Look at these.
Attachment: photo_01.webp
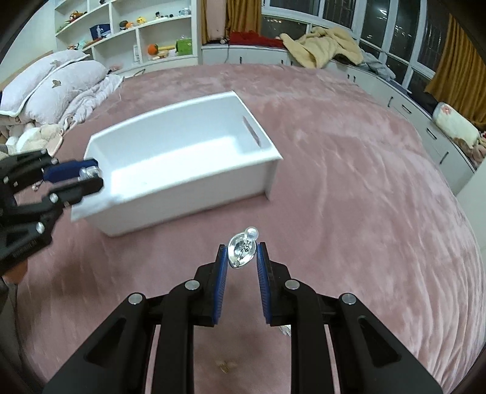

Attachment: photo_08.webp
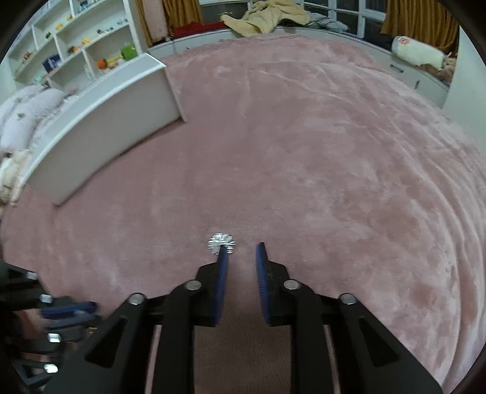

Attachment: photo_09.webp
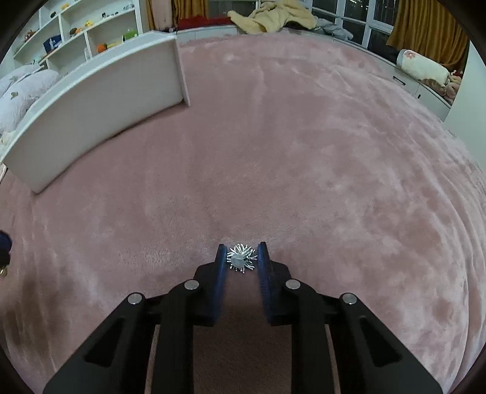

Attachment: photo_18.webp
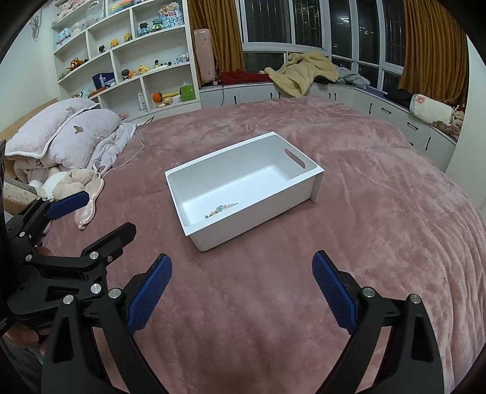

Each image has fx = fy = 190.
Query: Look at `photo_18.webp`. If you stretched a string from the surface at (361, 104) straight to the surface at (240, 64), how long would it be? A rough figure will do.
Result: About 1441 mm
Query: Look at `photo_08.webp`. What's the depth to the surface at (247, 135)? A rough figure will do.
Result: About 217 mm
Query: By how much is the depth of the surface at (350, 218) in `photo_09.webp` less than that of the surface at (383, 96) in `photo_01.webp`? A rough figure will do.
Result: 1136 mm
